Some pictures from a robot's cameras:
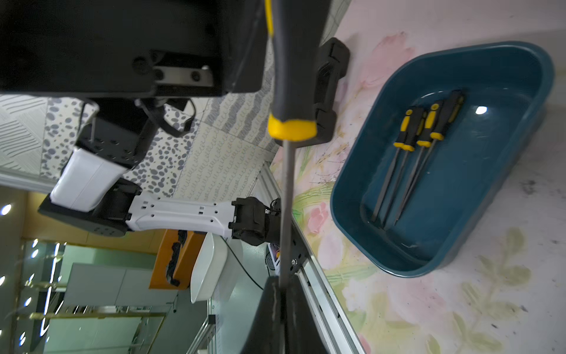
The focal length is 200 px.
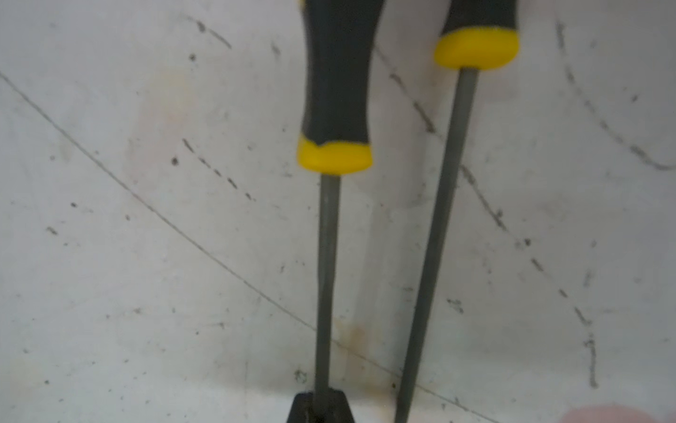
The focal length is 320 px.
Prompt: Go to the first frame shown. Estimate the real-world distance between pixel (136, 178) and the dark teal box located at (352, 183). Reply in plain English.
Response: I get 65.2 cm.

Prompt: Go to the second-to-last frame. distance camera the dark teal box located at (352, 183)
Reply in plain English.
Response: It's about 32.9 cm away.

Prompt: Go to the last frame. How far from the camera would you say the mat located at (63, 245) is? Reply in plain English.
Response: Close to 8.4 cm.

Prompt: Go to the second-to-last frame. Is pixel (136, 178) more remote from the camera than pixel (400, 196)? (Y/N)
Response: Y

